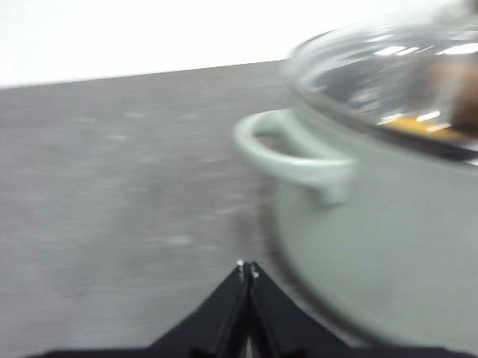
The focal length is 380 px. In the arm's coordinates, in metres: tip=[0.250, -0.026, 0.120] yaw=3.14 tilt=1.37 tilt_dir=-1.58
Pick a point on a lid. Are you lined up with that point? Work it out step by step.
Lid: at (425, 87)
Going straight down, the gripper lands: below the image
Gap right in the image ≈ 0.156 m
Gap up in the image ≈ 0.236 m
Image right, in the arm's axes = (cos(yaw), sin(yaw)) = (cos(3.14), sin(3.14)) = (-1.000, 0.002)
Image up, in the arm's axes = (-sin(yaw), cos(yaw)) = (-0.002, -1.000)
Move = gap right × image right + gap up × image up = 0.156 × (-1.000, 0.002) + 0.236 × (-0.002, -1.000) = (-0.156, -0.236) m
New position = tip + move = (0.250, -0.026) + (-0.156, -0.236) = (0.094, -0.262) m
Distance to move = √((-0.156)² + (-0.236)²) = 0.283 m
Lined up (within 0.02 m)? 0.283 ≥ 0.02, so no
